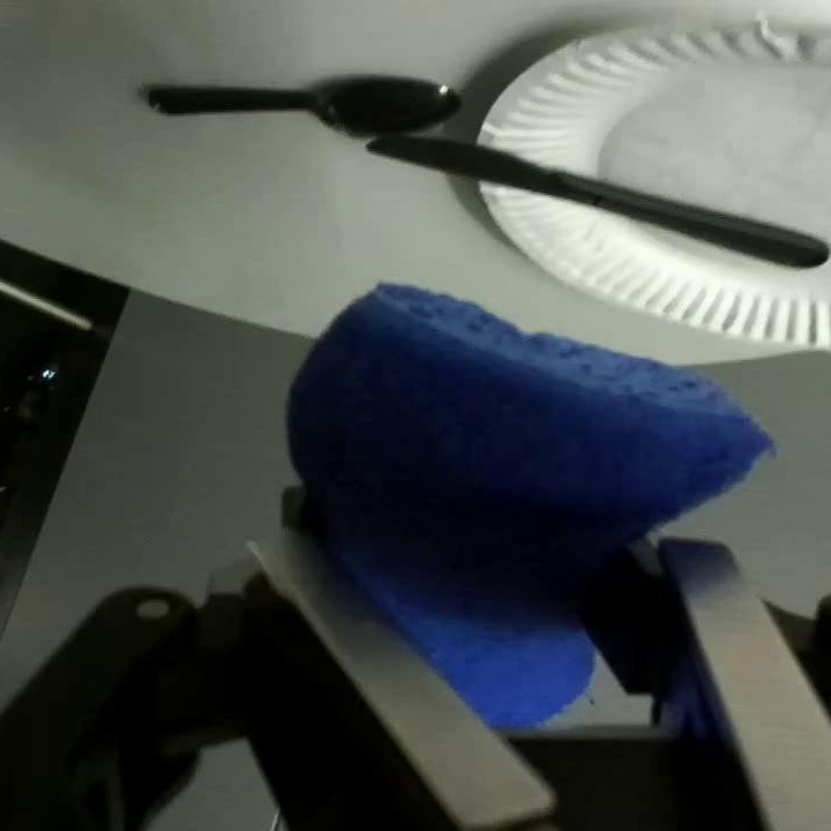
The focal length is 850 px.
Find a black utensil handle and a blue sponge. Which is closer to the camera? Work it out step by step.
Black utensil handle: pixel (174, 99), depth ≈ 41.8 cm
Blue sponge: pixel (502, 446), depth ≈ 11.9 cm
Depths: 11.9 < 41.8
Answer: blue sponge
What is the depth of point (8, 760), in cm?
8.3
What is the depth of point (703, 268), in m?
0.404
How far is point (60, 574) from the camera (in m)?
1.657
